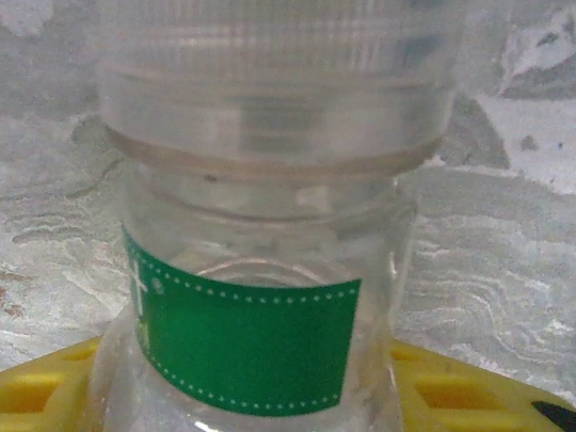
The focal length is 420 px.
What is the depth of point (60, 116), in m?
0.084
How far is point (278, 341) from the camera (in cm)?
6.1
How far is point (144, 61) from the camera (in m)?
0.074
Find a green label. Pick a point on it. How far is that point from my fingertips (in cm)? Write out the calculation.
Where the fingertips would meet: pixel (242, 356), depth: about 9.3 cm
Green label: pixel (250, 350), depth: about 6.2 cm
Forward = object depth - fingertip depth = 6.2 - 9.3 = -3.1 cm
Right of the fingertips: about 0.1 cm
Down from the fingertips: about -1.3 cm
Total distance = sqrt(forward^2 + right^2 + down^2) = sqrt((-3.1)^2 + 0.1^2 + (-1.3)^2) = 3.4 cm
